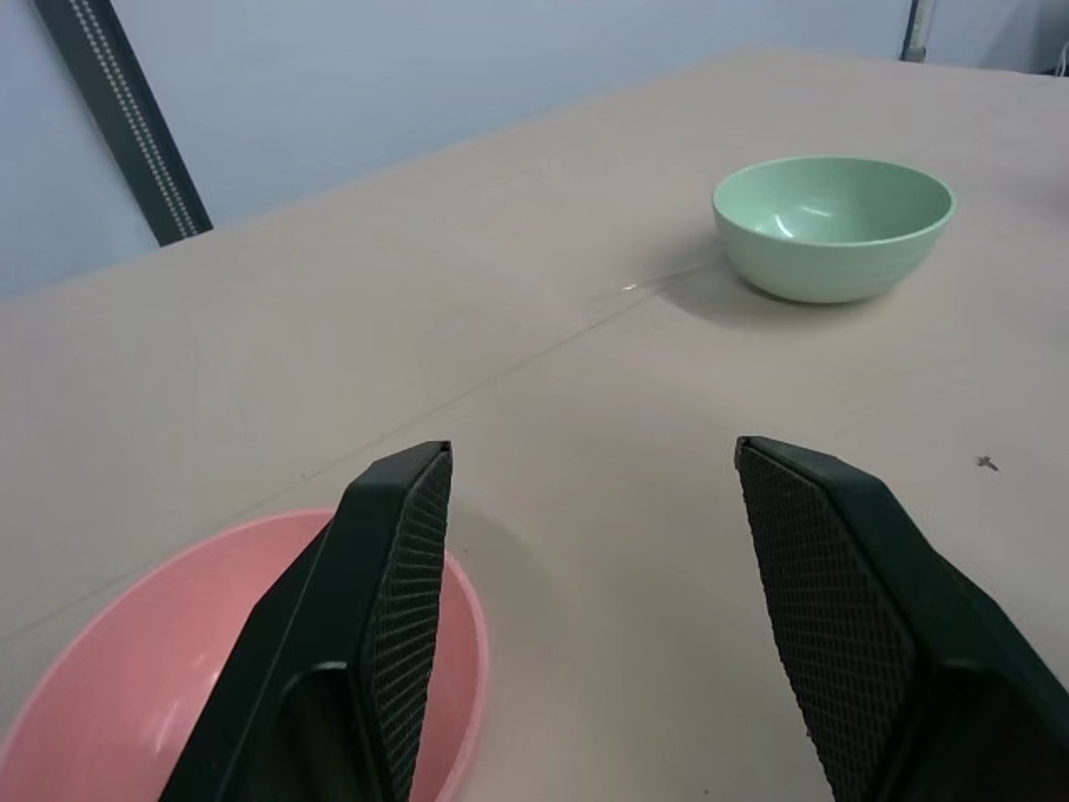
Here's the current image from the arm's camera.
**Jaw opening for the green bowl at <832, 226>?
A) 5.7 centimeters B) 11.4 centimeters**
B

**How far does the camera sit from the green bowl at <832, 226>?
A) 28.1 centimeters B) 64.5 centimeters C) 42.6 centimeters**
C

